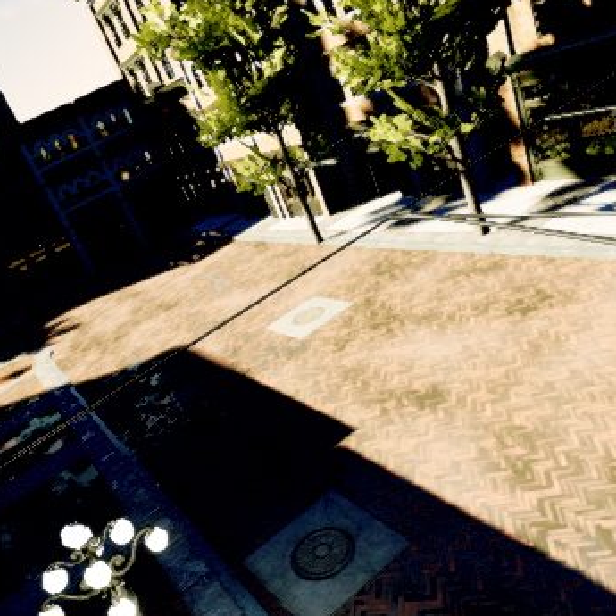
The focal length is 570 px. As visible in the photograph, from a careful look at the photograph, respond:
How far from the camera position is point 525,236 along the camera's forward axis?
16716mm

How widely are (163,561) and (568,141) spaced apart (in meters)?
16.7

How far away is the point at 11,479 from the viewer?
14.9m

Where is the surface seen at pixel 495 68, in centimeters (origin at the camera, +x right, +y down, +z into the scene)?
(551, -709, 1875)

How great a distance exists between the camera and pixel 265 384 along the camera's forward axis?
14.8m

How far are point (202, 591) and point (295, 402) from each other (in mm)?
5374

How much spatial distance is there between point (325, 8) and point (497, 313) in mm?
14873

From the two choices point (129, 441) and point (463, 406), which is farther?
point (129, 441)

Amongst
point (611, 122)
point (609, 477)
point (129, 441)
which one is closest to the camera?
point (609, 477)

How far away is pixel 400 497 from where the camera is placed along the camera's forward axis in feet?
31.2

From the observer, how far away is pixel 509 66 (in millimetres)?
18563

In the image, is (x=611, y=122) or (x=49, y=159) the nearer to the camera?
(x=611, y=122)

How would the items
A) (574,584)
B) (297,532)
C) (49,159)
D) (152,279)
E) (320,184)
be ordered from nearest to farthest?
(574,584)
(297,532)
(320,184)
(152,279)
(49,159)

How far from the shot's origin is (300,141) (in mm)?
25194

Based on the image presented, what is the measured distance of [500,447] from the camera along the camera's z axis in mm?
9797

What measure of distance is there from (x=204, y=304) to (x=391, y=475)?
46.5 ft

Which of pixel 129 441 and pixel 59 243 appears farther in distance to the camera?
pixel 59 243

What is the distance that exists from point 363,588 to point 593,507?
3377 mm

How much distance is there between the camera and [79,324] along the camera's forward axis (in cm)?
2747

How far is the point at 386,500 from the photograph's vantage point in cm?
953

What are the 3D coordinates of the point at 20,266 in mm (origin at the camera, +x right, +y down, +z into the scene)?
(-18379, -2572, 35069)

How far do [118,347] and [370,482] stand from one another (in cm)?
1479

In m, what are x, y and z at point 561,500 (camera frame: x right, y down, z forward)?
(3.60, 2.80, 8.40)
